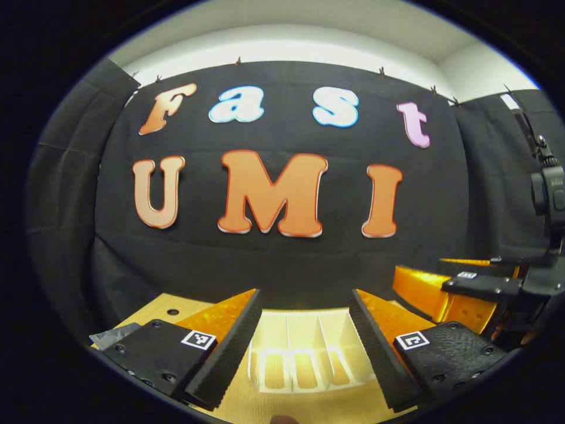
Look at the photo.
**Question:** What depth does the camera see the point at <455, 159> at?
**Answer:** approx. 58.8 cm

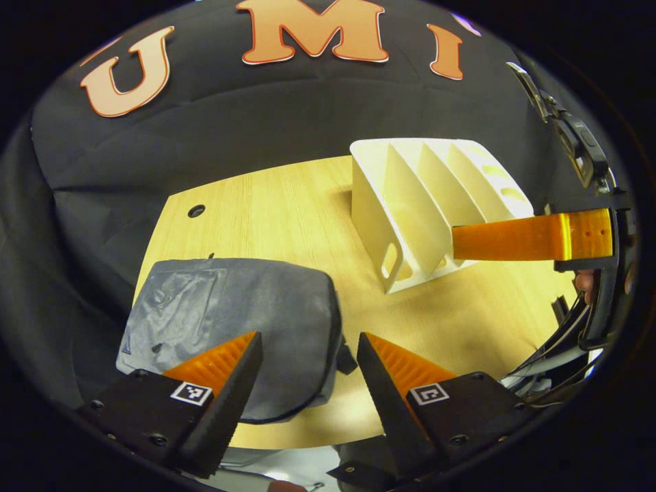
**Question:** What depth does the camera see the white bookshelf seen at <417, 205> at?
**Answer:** approx. 35.0 cm

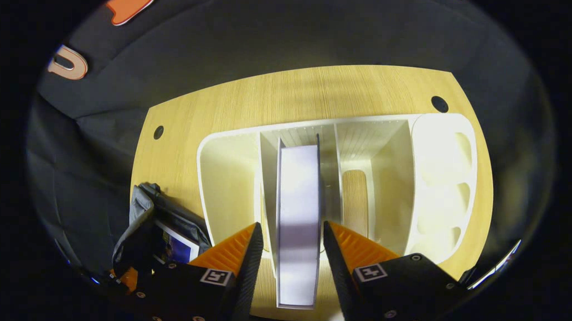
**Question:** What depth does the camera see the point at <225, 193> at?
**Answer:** approx. 25.5 cm

